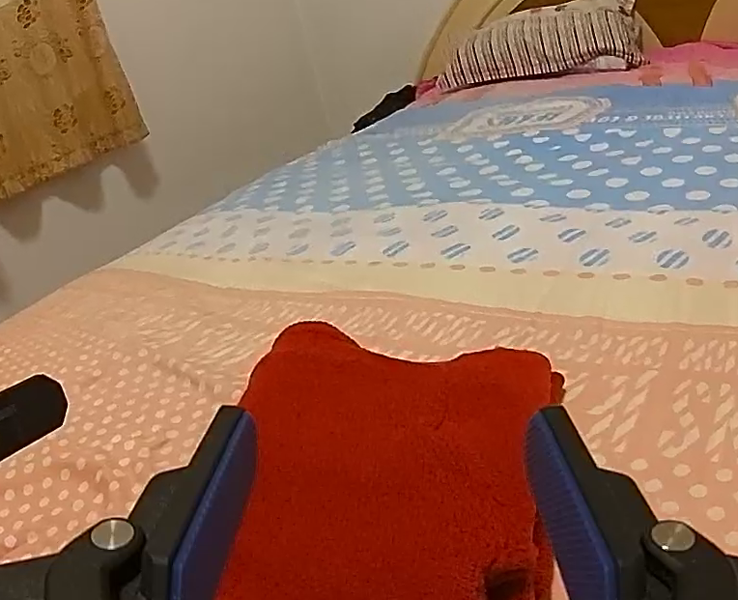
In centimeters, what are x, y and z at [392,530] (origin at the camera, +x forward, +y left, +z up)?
(23.2, -0.9, -9.5)

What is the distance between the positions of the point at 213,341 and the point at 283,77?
1.886 m

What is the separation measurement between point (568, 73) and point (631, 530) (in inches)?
63.88

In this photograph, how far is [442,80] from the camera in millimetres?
1640

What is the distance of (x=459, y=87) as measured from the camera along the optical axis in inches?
64.53

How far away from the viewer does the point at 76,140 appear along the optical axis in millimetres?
1534

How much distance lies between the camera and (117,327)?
2.100 ft

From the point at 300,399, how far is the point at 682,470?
22.3 centimetres

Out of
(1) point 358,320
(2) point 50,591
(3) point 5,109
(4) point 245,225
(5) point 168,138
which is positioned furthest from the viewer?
(5) point 168,138

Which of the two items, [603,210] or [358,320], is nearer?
[358,320]

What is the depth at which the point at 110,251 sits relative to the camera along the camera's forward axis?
5.667ft

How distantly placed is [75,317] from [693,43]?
169.1cm

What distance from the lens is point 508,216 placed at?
0.652 metres

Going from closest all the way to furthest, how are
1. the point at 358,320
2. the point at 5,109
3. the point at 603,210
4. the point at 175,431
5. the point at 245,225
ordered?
1. the point at 175,431
2. the point at 358,320
3. the point at 603,210
4. the point at 245,225
5. the point at 5,109

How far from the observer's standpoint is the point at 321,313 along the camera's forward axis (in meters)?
0.567

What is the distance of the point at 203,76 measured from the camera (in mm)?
1916

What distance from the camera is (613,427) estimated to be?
32.6 centimetres

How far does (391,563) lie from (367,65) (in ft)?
7.381

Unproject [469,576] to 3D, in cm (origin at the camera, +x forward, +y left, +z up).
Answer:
(19.9, -3.6, -10.2)

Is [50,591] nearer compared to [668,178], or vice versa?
[50,591]

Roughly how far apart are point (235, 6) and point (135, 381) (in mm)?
1880

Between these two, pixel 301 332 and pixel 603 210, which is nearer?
pixel 301 332

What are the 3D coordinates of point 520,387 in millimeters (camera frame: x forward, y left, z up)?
(315, -82, -48)
